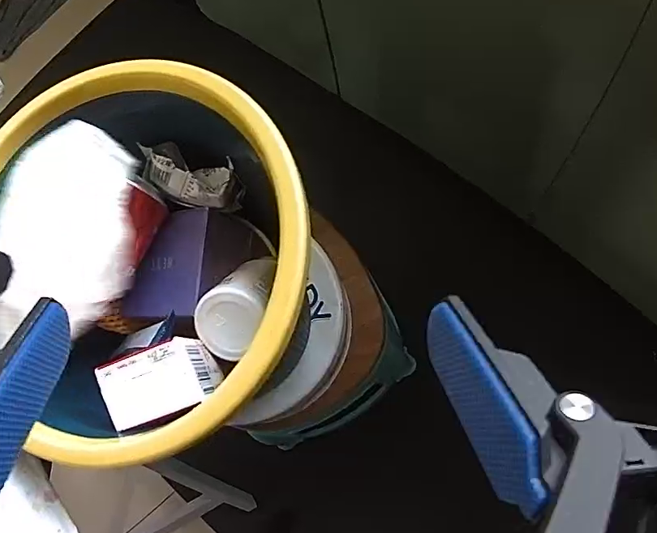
From where this photo was taken, how far away is the spot at (x=188, y=178)?
Roughly 30.8 centimetres.
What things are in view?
A yellow-rimmed bin holding boxes, a white plastic container and something white and crumpled, a round white lid-like object beside it, and blue-padded gripper fingers.
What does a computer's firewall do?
Filters network traffic
how far between the spot at (x=139, y=255) and the towel at (x=65, y=226)
~5.9 centimetres
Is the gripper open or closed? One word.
Open
Is it the case that the spot at (x=525, y=214) is closer to the camera than the towel at (x=65, y=226)?
No
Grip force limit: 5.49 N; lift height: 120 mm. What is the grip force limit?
5.49 N
Depth estimate for the spot at (x=139, y=255), please.
Roughly 31.1 centimetres from the viewpoint.
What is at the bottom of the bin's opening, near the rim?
A white box with a barcode
